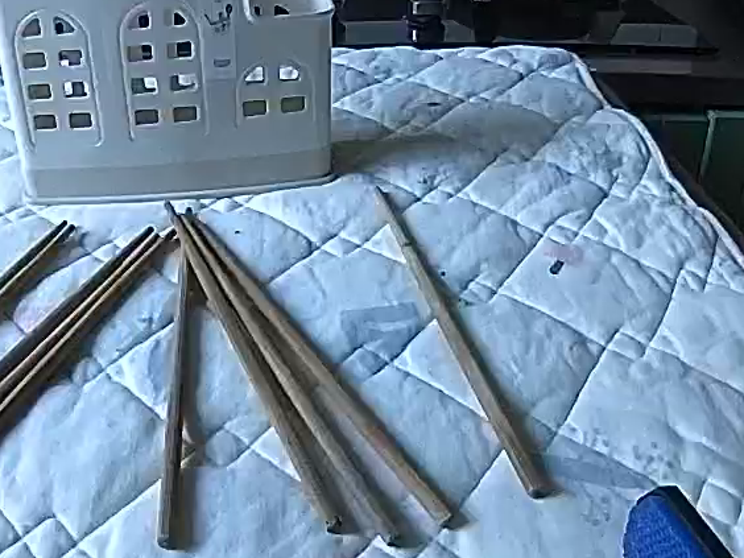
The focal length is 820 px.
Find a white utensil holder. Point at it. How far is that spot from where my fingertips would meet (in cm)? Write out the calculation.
Where the fingertips would meet: pixel (293, 493), depth: about 12.9 cm
White utensil holder: pixel (161, 70), depth: about 44.0 cm
Ahead = object depth - fingertip depth = 44.0 - 12.9 = 31.1 cm
Right of the fingertips: about -7.1 cm
Down from the fingertips: about -14.7 cm
Distance = sqrt(ahead^2 + right^2 + down^2) = sqrt(31.1^2 + (-7.1)^2 + (-14.7)^2) = 35.1 cm
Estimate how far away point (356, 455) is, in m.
0.307
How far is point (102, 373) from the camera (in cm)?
35.4
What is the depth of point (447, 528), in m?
0.275
